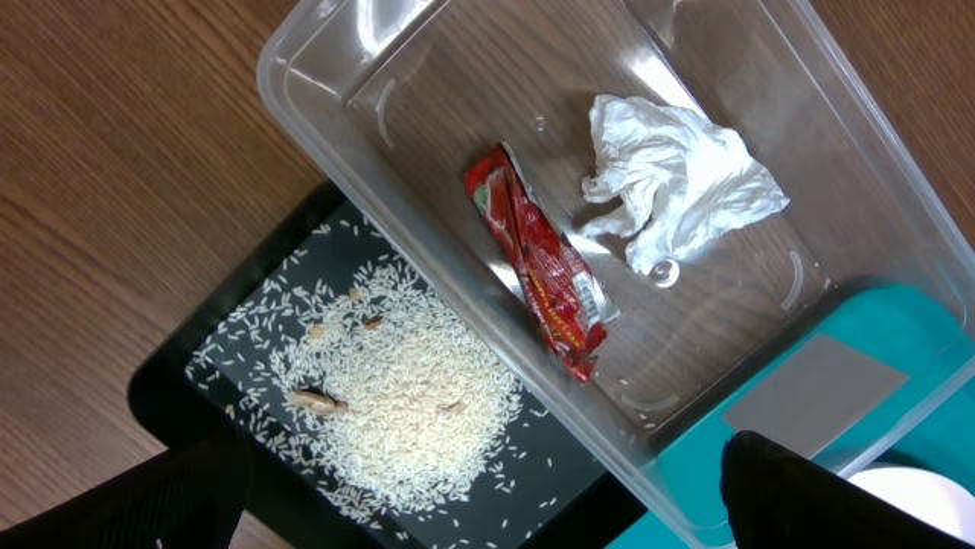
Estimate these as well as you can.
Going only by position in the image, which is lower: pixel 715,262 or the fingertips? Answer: The fingertips
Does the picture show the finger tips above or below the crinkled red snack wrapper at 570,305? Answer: Below
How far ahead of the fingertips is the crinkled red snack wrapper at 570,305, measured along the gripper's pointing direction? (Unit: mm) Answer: 183
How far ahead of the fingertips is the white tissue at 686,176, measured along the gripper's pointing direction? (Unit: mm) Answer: 173
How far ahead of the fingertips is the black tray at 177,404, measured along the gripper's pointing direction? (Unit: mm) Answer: 161
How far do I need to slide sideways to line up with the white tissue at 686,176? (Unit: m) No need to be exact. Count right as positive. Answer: 0.10
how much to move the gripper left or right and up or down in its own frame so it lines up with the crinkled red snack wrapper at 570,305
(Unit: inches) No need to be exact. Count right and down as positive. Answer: (2, 3)
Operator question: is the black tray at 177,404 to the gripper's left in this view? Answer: Yes
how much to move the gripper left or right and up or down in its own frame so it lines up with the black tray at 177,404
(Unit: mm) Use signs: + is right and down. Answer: (-189, 128)
